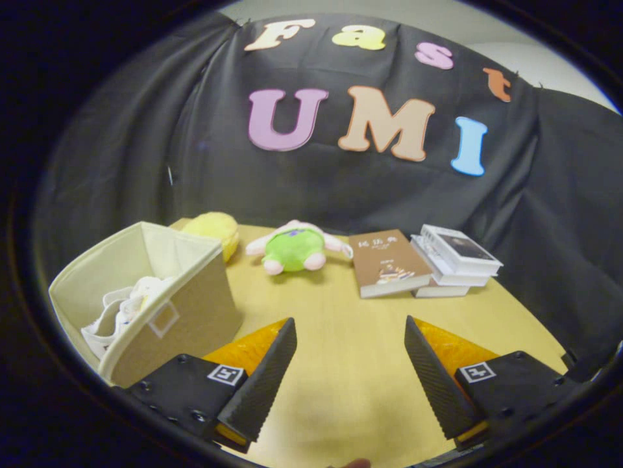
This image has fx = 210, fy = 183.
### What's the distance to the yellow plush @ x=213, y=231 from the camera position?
46.3 centimeters.

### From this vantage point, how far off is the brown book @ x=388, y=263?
47.9 centimeters.

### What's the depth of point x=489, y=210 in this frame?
75.3 centimeters.

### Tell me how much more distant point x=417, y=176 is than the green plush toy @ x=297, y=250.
32.4 centimeters.

